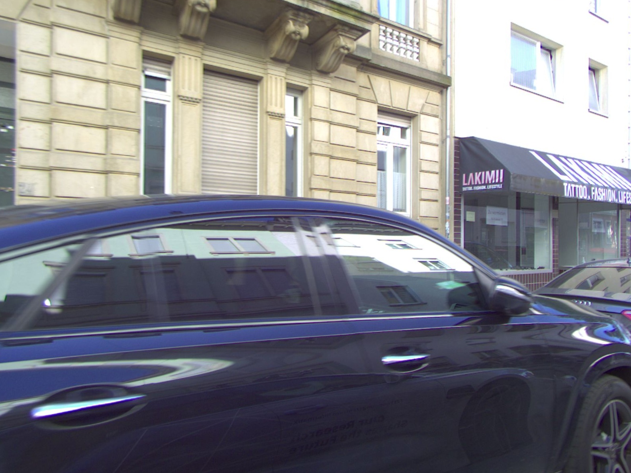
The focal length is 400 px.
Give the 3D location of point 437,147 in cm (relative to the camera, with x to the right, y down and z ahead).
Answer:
(263, -183, 871)

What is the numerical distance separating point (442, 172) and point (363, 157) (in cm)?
223

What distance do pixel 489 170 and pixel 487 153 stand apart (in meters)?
0.34

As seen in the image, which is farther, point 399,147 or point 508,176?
point 399,147

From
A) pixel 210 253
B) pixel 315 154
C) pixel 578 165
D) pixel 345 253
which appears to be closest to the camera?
pixel 210 253

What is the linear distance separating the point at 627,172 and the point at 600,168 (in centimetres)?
177

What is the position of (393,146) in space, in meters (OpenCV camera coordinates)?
(1.74, -1.93, 8.96)

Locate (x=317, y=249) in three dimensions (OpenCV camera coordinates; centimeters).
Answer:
(1, 5, 154)

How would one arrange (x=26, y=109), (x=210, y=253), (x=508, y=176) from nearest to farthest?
1. (x=210, y=253)
2. (x=26, y=109)
3. (x=508, y=176)

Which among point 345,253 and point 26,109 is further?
point 26,109

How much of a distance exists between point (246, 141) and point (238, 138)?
0.14 metres

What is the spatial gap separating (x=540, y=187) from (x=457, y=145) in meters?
1.89

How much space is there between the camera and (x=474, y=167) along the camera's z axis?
8.60 m

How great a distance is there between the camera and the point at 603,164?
11.8 metres

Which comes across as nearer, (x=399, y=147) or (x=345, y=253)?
(x=345, y=253)

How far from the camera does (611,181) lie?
34.9ft

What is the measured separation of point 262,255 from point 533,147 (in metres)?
10.3

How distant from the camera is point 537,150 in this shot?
9.93 metres

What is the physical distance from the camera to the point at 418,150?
27.3 feet

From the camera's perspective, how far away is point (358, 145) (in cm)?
746

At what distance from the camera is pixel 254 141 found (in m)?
6.42

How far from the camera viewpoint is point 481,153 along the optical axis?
27.7 feet

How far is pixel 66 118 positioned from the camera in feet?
15.9
